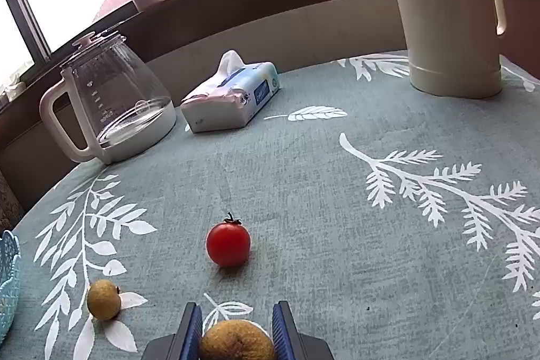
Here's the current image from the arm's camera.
**What gripper opening do I need for the small red tomato at (229,240)?**
About 29 mm, judging by the image.

**Between the soft tissue pack at (226,99) and the small red tomato at (229,240), which is at greater depth?**
My answer is the soft tissue pack.

